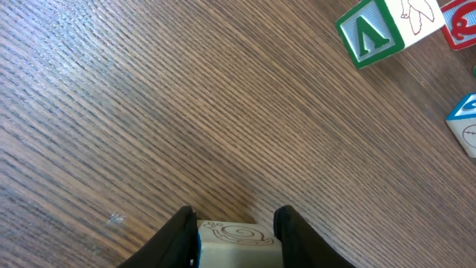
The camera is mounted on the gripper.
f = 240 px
Relative to the end effector, the green-framed cube at [370, 33] falls on the right.
The hand is nearer to either the red-framed cube at [460, 21] or the blue-framed cube at [464, 122], and that one is the blue-framed cube.
The single pale cube at [238, 240] sits 0.5 in from the gripper's fingertips.
The forward offset of the green-framed cube at [370, 33] from the gripper's fingertips along the approach axis is 2.3 in.
